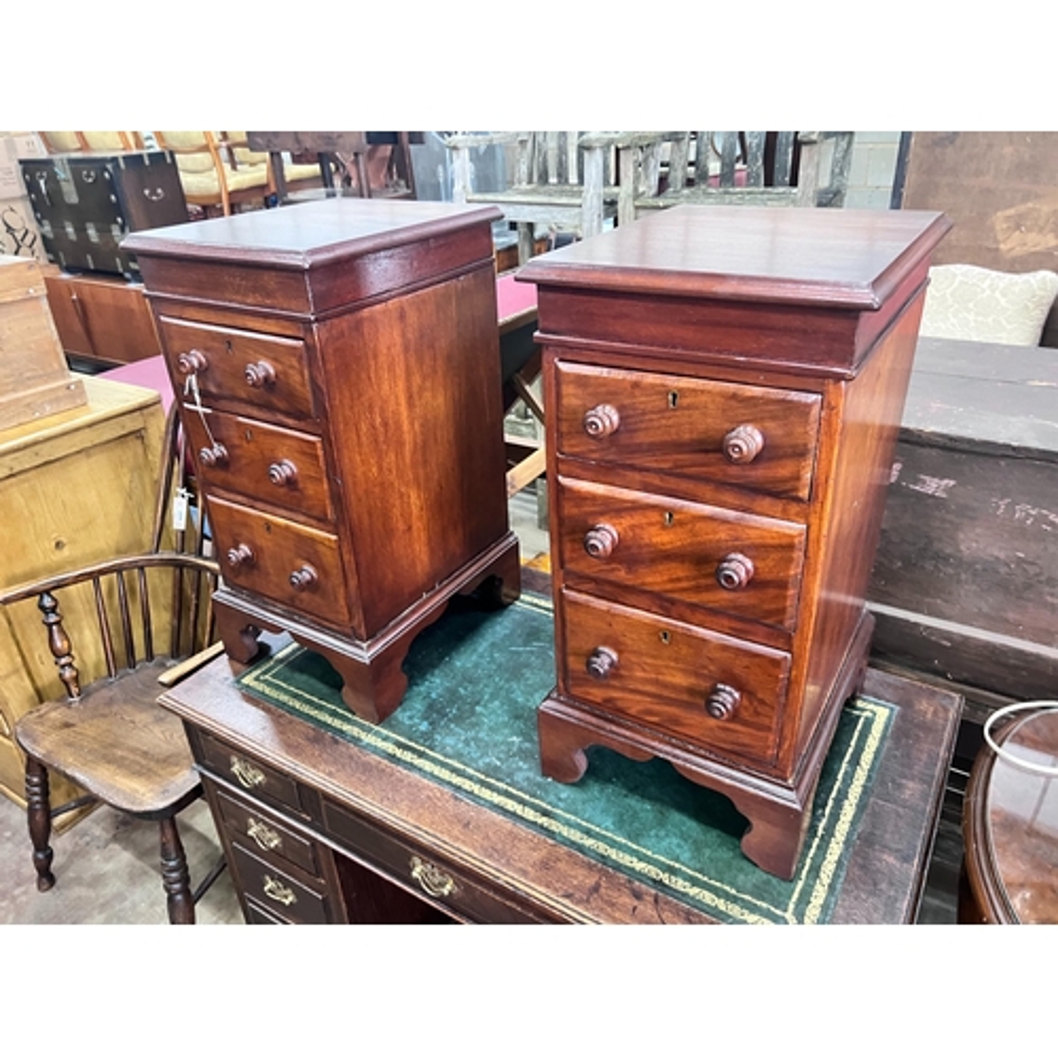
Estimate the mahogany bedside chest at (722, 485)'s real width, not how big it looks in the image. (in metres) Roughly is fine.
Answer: Approximately 0.4 m.
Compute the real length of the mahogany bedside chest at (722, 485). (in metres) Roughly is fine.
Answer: Approximately 0.7 m.
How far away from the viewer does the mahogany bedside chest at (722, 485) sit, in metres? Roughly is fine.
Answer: Approximately 1.2 m.
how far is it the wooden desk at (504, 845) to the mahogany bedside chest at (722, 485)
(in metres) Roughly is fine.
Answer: Approximately 0.6 m.
